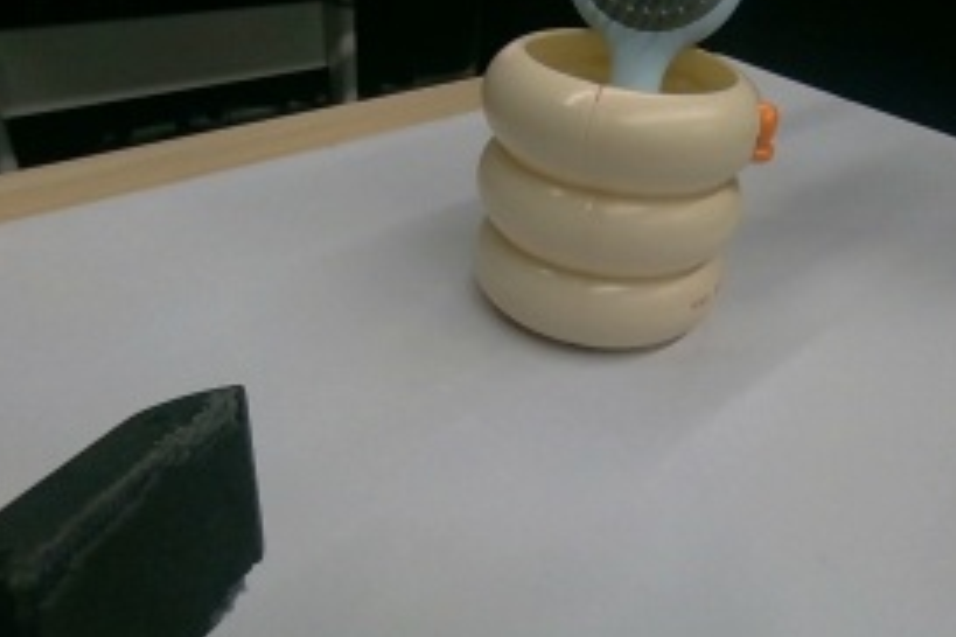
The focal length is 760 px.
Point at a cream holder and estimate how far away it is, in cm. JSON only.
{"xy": [607, 190], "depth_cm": 25.6}
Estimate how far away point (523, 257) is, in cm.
28.3
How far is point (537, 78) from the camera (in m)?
0.25
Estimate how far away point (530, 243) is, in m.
0.28
